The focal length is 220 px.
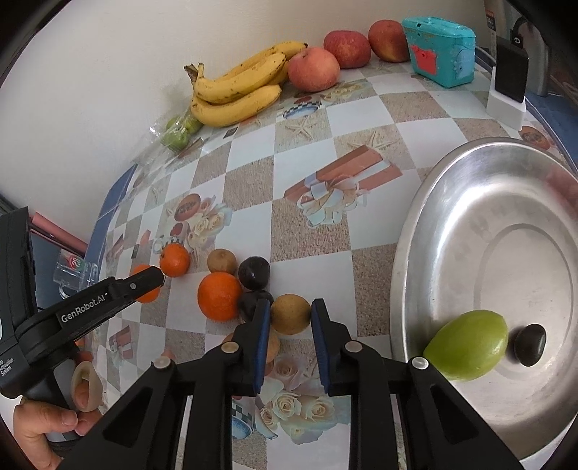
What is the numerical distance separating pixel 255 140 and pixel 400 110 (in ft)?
0.594

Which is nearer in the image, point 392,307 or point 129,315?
point 392,307

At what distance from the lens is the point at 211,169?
0.914 ft

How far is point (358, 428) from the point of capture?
4.2cm

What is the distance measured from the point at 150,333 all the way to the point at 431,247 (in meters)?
0.301

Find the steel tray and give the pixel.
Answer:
(452, 203)

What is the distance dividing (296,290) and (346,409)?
97 millimetres

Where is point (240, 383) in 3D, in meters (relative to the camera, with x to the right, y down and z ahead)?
(-0.016, 0.046, 0.065)

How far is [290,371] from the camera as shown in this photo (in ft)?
0.470

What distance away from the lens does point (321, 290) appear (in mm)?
157

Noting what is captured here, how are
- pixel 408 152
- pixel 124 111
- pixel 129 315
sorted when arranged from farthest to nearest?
pixel 124 111, pixel 129 315, pixel 408 152

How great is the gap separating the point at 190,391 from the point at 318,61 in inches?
13.21

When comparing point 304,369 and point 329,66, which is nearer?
point 304,369

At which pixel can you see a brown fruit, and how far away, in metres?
(290,313), 0.126 metres

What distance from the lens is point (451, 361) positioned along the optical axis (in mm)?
80

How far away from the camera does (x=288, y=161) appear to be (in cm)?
22.0

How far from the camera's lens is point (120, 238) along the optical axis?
0.358m

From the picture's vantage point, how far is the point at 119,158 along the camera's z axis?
1.676 ft

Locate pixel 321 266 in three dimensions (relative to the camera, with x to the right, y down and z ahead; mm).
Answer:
(25, 13, 164)
